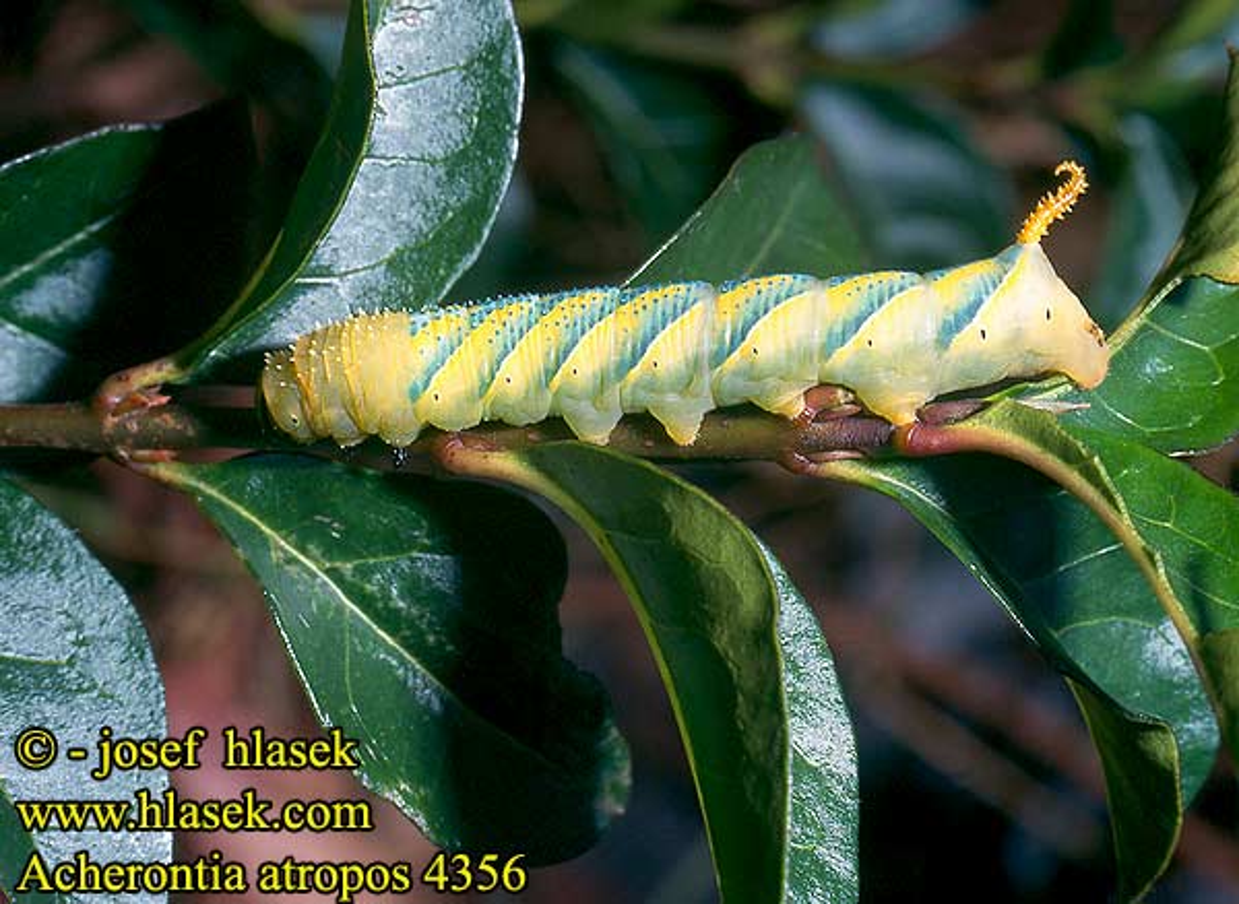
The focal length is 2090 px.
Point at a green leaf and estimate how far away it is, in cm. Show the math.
Pixel: (428, 647)
Endpoints: (263, 457), (597, 832)
Apparent size = √((597 - 263)² + (832 - 457)²) = 502 px
True size ≈ 6.4 cm
Depth = focal length × true size / apparent size = 2090 × 6.4 / 502 = 26.6 cm
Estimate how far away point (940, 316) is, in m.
0.28
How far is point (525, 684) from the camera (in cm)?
27.0
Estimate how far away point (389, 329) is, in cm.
28.1
